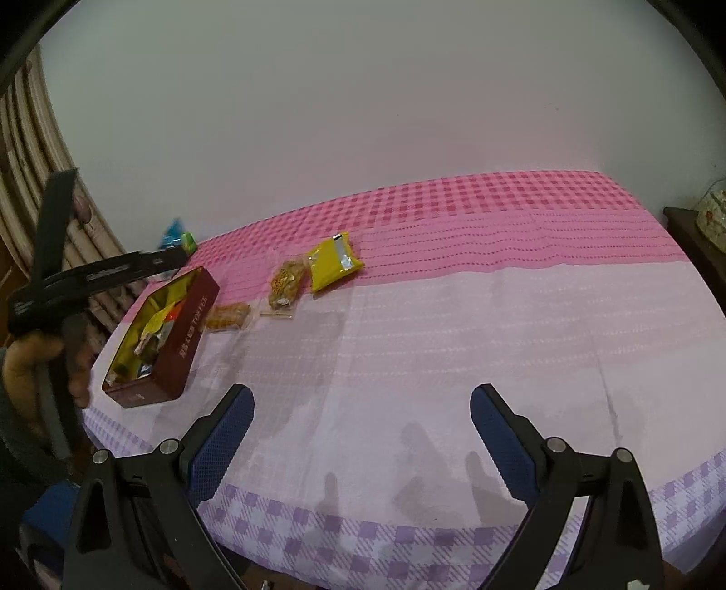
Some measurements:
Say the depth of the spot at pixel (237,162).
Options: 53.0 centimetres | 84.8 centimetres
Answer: 53.0 centimetres
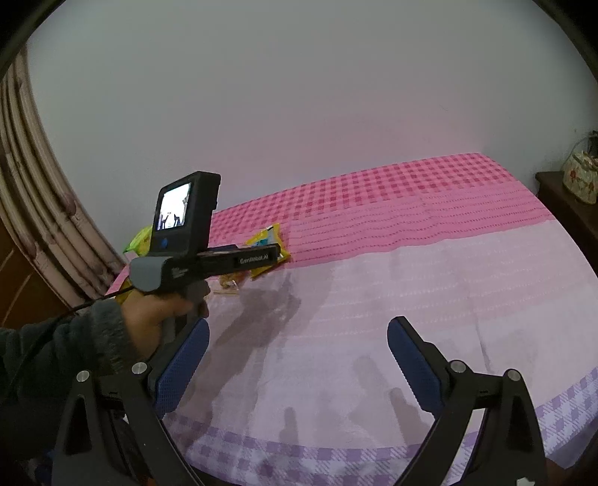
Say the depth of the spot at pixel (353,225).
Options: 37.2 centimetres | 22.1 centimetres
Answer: 37.2 centimetres
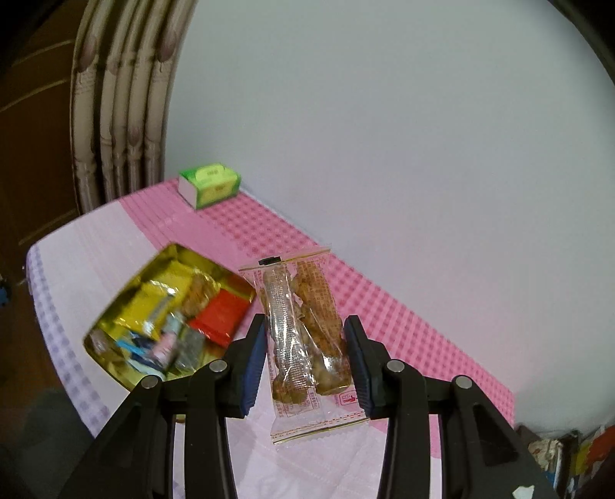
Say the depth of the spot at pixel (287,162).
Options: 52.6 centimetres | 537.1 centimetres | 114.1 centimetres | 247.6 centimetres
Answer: 52.6 centimetres
